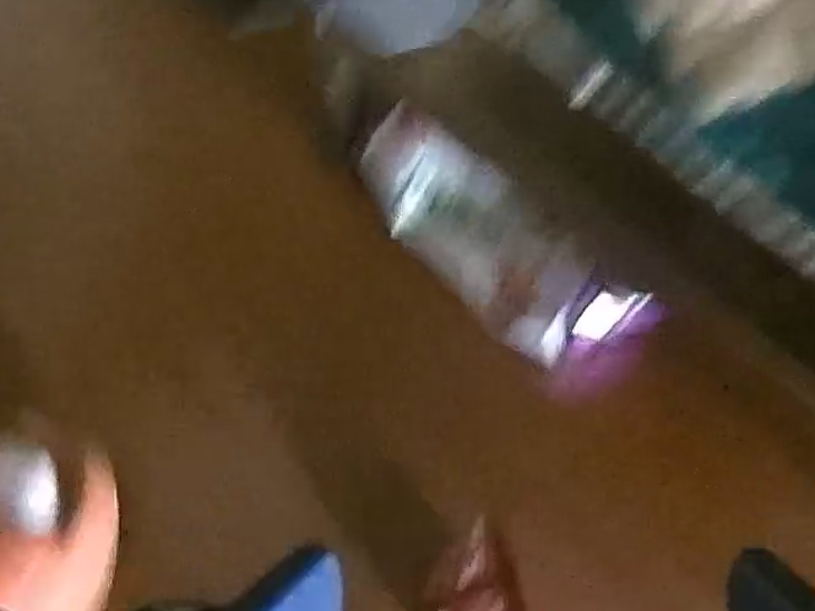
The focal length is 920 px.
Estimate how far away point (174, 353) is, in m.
0.46
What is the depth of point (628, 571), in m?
0.43
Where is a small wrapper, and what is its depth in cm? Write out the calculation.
Location: (473, 599)
Endpoints: (425, 610), (517, 580)
Apparent size = √((517 − 425)² + (610 − 580)²) = 97 px
Real size ≈ 4.6 cm
Depth = focal length × real size / apparent size = 920 × 4.6 / 97 = 43.6 cm
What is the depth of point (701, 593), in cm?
43.1
